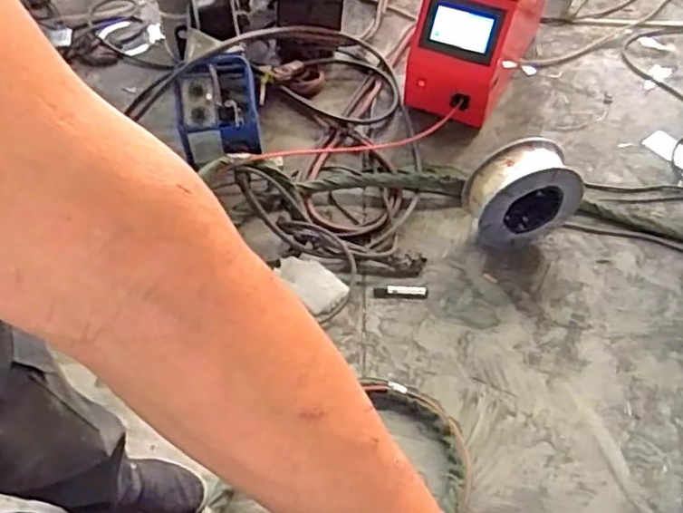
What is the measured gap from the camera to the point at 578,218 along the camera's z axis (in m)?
1.728

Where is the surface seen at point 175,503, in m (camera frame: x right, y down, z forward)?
(-0.307, 0.456, 1.248)

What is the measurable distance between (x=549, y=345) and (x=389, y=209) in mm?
532

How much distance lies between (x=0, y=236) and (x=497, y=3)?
1793 mm

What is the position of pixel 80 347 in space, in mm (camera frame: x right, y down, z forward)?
(-102, 36, 265)

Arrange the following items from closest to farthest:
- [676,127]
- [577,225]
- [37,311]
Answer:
[37,311] → [577,225] → [676,127]

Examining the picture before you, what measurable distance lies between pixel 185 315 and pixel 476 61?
5.691ft

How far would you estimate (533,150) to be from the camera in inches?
59.55

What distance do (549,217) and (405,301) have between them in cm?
40.9

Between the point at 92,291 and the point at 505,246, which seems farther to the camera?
the point at 505,246

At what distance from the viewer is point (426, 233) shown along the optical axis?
1688 mm

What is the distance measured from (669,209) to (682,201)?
5.1 centimetres

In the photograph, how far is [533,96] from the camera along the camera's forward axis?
2.056m

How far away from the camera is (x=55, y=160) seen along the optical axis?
0.215 meters

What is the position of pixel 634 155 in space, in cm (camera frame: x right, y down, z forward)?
(81.4, -28.1, 187.5)

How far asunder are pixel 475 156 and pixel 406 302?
1.852 feet

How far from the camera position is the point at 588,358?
4.842 feet

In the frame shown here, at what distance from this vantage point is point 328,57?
6.860 ft

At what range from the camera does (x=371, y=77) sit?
2075mm

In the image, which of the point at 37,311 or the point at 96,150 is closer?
the point at 96,150

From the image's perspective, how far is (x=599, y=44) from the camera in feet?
7.111

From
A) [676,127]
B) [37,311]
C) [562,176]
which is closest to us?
[37,311]

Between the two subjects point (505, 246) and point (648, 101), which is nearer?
point (505, 246)
